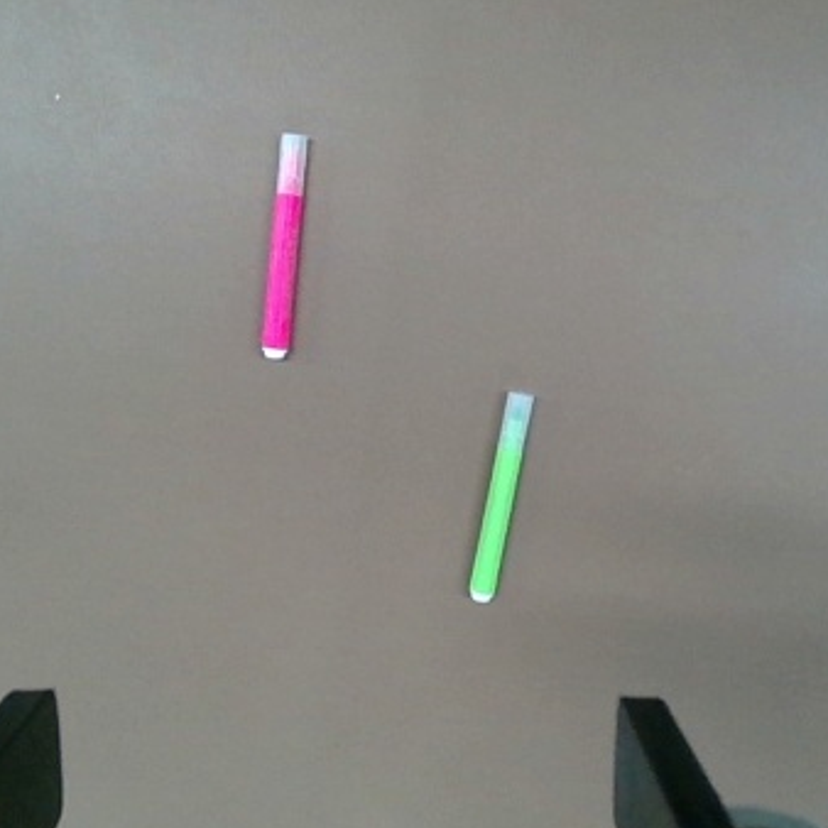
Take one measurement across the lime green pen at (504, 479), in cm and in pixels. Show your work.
Physical size ≈ 13.4 cm
Edges: (480, 602), (521, 393)
Size in the image = √((521 - 480)² + (602 - 393)²) = 213 px
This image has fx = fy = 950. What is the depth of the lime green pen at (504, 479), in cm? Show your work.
Distance = focal length × physical size / size in the image = 950 × 13.4 / 213 = 59.8 cm
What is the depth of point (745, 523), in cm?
58.9
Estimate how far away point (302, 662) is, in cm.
60.6
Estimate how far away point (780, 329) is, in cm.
57.3
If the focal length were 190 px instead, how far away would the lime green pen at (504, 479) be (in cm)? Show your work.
Distance = focal length × physical size / size in the image = 190 × 13.4 / 213 = 12.0 cm
